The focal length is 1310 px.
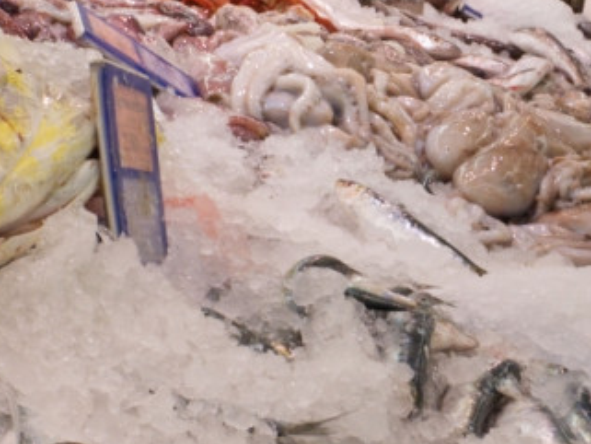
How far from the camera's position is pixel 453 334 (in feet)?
7.04

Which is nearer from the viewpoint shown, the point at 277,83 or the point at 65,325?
the point at 65,325

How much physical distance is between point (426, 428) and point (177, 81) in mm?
1431

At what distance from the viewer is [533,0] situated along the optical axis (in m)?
5.13

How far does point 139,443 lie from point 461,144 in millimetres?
1773

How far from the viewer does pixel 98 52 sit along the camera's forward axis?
2637mm

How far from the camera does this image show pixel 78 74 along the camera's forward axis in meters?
2.33

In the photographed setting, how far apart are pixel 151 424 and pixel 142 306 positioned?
15.6 inches

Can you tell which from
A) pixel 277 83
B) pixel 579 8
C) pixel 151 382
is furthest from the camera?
pixel 579 8

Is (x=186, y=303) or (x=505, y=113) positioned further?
(x=505, y=113)

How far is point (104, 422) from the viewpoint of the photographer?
1684 mm

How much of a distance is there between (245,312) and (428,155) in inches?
48.0

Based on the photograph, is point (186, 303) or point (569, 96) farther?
point (569, 96)

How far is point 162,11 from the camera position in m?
3.83

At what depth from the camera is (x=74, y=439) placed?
1613mm

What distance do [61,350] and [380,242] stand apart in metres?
0.92

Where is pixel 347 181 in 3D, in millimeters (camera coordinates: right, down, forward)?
(109, -88, 2834)

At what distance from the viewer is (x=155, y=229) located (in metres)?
2.29

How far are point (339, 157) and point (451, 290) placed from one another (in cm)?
77

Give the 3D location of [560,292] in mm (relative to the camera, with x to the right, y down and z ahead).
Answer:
(479, 125, 2445)

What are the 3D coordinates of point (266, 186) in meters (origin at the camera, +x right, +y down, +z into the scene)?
(-0.06, -0.08, 2.83)

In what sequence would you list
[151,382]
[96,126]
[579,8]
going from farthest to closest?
[579,8], [96,126], [151,382]

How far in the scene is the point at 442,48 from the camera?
4167 millimetres
